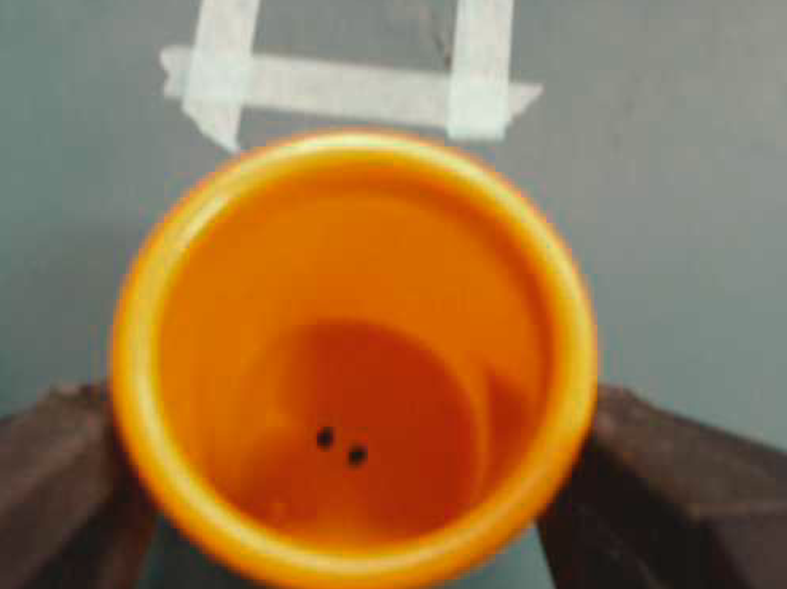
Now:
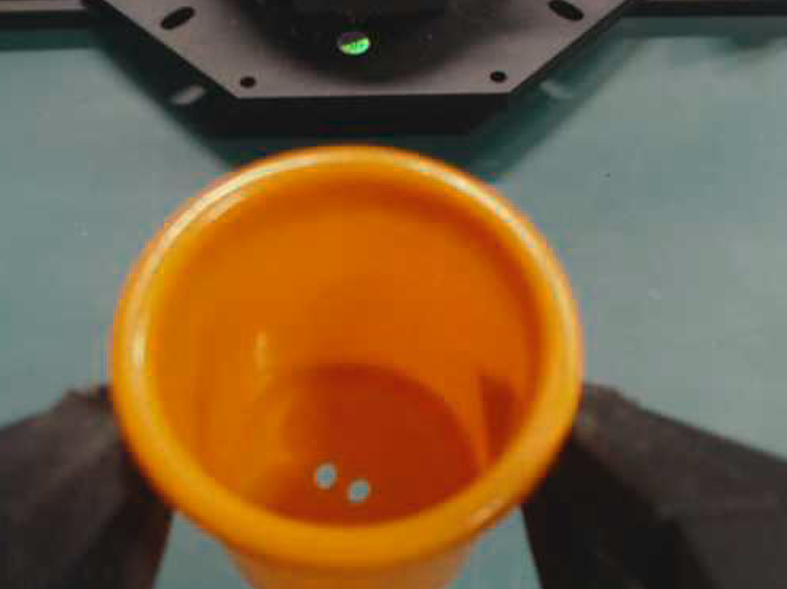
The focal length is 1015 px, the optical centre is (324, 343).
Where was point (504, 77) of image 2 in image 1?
out of view
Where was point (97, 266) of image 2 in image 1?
out of view
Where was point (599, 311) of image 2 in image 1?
out of view
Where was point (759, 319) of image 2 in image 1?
out of view
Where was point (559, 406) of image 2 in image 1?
moved
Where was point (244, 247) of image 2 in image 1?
moved
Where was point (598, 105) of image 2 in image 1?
out of view
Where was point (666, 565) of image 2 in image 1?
on the gripper
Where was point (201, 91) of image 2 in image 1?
out of view
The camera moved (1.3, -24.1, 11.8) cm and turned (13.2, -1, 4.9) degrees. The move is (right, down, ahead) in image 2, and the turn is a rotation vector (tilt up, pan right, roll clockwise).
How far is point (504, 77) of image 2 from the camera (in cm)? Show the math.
In image 1: out of view, so can't triangulate
Depth ~ 29.3 cm
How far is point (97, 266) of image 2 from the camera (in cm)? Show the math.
In image 1: out of view, so can't triangulate
Depth ~ 28.2 cm
